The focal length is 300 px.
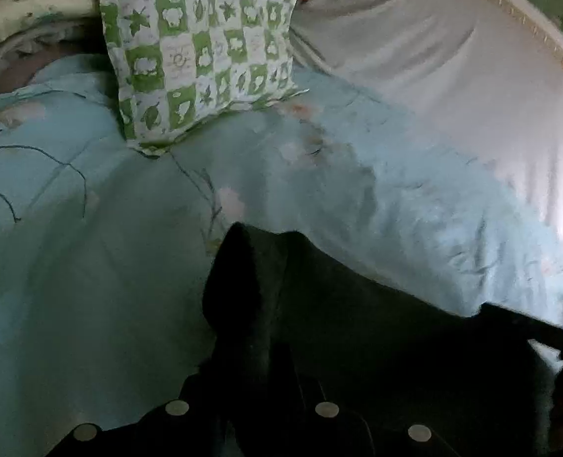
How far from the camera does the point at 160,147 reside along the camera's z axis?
28.5cm

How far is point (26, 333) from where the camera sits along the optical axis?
0.116 m

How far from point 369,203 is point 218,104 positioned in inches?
8.05

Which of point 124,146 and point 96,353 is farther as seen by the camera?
point 124,146

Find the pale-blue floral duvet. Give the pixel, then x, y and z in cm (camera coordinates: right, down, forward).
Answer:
[35,262], at (-14.5, 1.5, 13.7)

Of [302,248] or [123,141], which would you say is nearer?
[302,248]

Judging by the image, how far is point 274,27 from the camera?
1.211ft

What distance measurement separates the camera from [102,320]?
0.142 metres

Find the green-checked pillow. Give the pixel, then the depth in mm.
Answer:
[198, 44], 260 mm

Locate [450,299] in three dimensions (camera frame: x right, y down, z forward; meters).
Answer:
(0.182, 0.068, 0.283)

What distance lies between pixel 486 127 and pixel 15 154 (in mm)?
706

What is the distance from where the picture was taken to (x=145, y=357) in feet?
0.461

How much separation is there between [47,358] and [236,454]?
11.5cm

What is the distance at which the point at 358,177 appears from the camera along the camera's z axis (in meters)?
0.363

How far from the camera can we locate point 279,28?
1.262ft

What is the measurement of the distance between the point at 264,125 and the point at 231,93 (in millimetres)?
57

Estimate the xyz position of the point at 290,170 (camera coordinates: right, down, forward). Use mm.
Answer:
(10, -61, 314)

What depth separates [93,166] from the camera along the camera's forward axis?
20.9 centimetres
